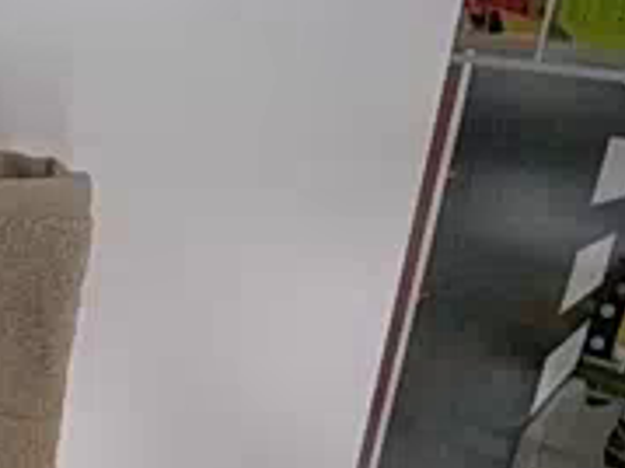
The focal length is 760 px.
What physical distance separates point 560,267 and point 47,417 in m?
6.126

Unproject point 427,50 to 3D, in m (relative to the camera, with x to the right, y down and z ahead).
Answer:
(0.075, -0.123, 0.534)

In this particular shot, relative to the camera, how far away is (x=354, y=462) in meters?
0.634

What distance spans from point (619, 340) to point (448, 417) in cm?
489.4

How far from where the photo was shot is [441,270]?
3558 millimetres

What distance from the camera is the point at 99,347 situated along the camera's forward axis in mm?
324

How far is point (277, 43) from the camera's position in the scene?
1.247ft

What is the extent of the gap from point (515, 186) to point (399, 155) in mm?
3869

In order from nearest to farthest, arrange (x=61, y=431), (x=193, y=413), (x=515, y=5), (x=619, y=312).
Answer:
1. (x=61, y=431)
2. (x=193, y=413)
3. (x=515, y=5)
4. (x=619, y=312)

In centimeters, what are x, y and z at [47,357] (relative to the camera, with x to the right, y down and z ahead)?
(-10.9, 5.1, 29.5)

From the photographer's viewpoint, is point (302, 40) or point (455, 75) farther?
point (455, 75)

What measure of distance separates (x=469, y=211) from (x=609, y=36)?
93.79 inches

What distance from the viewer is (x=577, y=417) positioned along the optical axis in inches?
349.73

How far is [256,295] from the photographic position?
1.398 ft

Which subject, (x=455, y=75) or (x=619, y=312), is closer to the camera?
(x=455, y=75)

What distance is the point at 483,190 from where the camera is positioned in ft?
12.421

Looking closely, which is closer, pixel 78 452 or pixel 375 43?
pixel 78 452

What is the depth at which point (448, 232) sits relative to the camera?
11.517 feet

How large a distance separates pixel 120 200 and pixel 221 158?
2.67 inches

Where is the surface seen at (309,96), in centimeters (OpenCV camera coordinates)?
(-0.4, -7.5, 41.9)

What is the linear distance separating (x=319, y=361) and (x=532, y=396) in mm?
6497

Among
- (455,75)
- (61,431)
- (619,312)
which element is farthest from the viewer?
(619,312)

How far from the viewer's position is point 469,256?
3.900 m
